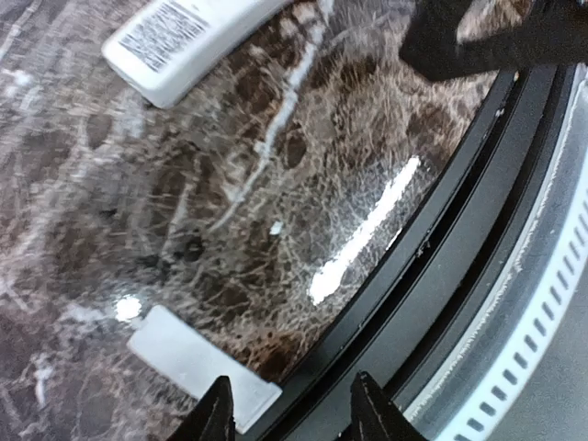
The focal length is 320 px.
Q: camera to the remote at (175, 40) distance pls
A: 9.9 centimetres.
Q: Tell me the sideways offset of the remote at (175, 40) relative to the end effector.
A: Left: 4.4 centimetres.
Q: vertical offset, wrist-cam image, gripper line to the remote at (175, 40)
A: Up: 10.8 centimetres.
